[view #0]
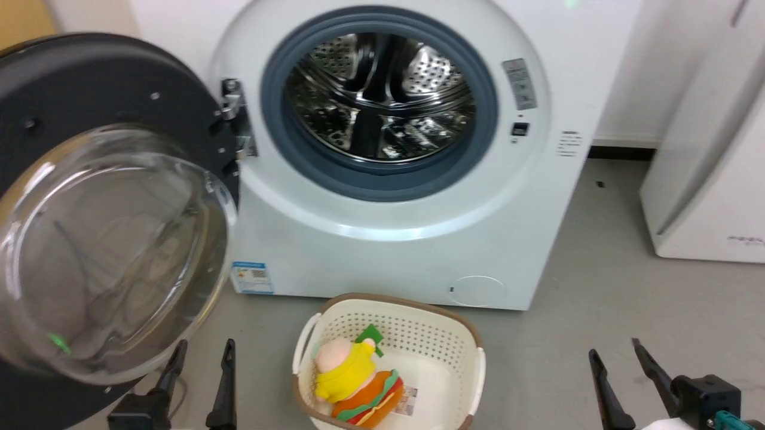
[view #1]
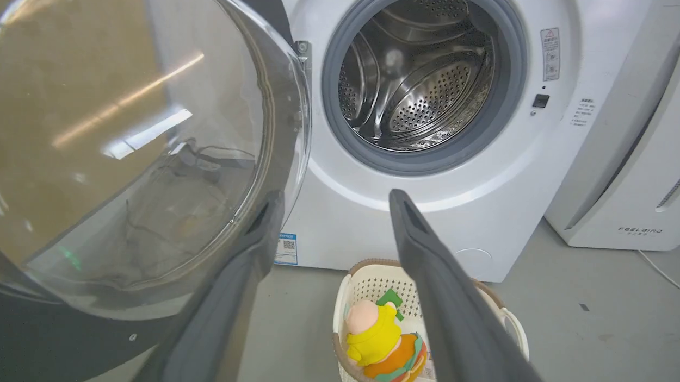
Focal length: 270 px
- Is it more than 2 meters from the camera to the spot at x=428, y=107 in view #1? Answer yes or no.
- no
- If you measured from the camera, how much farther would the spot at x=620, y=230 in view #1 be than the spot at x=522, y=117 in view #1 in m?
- 0.300 meters
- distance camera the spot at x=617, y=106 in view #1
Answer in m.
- 0.651 meters
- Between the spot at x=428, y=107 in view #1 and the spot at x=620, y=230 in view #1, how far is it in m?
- 0.690 meters
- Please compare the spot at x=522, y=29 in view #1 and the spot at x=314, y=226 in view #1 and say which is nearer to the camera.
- the spot at x=522, y=29 in view #1
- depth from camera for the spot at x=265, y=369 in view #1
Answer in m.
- 0.522 meters
